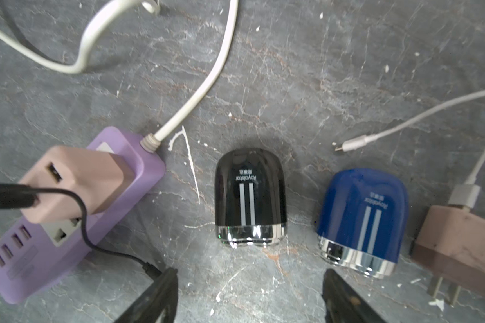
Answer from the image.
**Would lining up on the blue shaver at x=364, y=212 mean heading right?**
yes

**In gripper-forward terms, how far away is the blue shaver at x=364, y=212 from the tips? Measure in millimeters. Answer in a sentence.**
The approach-axis offset between the TCP and the blue shaver at x=364, y=212 is 40 mm.

